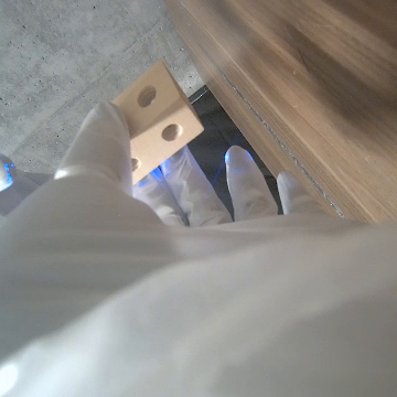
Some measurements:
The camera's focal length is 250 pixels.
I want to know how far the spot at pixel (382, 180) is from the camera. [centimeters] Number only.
18.4
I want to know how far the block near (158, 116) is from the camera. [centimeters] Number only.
11.7
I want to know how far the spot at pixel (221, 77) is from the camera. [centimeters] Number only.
52.2
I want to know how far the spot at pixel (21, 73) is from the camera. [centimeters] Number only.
66.7
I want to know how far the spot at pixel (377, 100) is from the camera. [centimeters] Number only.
14.2
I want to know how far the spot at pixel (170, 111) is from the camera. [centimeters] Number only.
11.7
